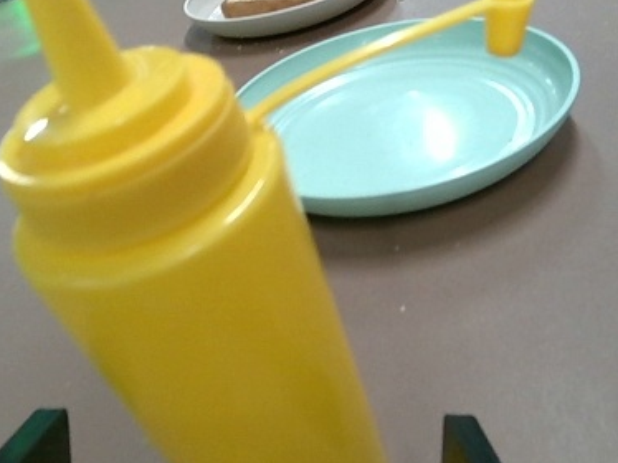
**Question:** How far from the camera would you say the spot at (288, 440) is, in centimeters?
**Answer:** 12.1 cm.

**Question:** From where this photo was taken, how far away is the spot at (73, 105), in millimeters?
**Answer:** 89 mm.

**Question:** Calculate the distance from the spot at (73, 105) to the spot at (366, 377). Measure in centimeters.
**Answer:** 17.3 cm.

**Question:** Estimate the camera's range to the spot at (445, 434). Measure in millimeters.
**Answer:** 148 mm.

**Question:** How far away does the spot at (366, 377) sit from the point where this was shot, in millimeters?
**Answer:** 237 mm.

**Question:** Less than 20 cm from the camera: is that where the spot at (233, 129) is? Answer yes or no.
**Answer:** Yes.

